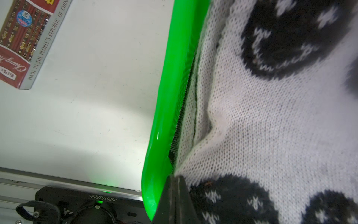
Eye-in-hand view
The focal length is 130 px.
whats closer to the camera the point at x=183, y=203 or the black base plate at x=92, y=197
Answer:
The point at x=183, y=203.
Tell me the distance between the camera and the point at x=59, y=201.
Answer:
7.8 in.
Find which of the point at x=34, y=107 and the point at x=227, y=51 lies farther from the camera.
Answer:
The point at x=34, y=107.
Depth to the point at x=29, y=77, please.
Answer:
6.9 in.
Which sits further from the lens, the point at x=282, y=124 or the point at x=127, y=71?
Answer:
The point at x=127, y=71.
